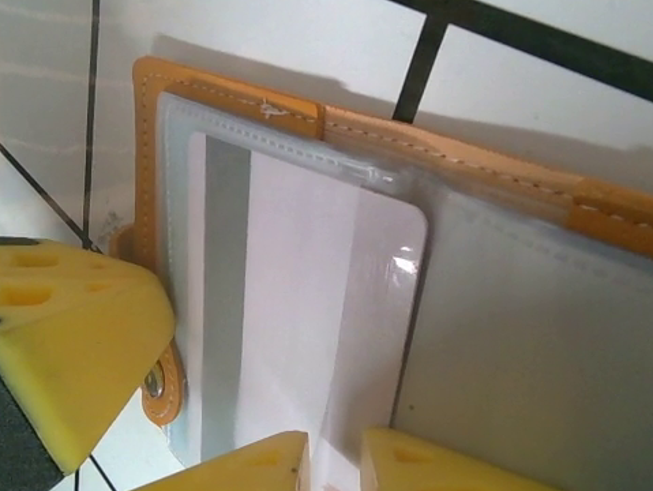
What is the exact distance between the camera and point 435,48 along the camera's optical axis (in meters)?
0.079

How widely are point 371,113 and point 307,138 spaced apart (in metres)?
0.012

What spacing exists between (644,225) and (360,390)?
51 millimetres

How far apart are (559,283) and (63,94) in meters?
0.154

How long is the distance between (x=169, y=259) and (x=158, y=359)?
1.05 inches

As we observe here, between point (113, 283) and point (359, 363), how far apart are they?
60mm

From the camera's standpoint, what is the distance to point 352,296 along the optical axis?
0.294 ft

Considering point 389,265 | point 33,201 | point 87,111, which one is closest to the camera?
point 389,265

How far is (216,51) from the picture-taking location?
0.366ft

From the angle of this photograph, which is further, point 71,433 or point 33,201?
point 33,201

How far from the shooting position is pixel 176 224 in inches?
4.76

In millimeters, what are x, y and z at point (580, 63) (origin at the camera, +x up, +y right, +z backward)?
(22, 31, -66)

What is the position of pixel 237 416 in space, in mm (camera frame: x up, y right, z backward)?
(-38, -20, -120)

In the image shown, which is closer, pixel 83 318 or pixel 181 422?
pixel 83 318

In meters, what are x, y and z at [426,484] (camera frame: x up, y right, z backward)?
(-0.031, 0.013, -0.070)

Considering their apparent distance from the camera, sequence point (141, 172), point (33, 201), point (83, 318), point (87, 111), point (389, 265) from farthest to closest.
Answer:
point (33, 201) > point (87, 111) > point (141, 172) > point (83, 318) > point (389, 265)

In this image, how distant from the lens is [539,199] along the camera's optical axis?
2.72 inches

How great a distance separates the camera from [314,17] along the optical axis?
0.304 feet

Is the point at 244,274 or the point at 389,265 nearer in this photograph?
the point at 389,265

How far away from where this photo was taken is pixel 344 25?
0.290 feet

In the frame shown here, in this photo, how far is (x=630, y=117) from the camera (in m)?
0.064

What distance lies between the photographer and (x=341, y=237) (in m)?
0.089
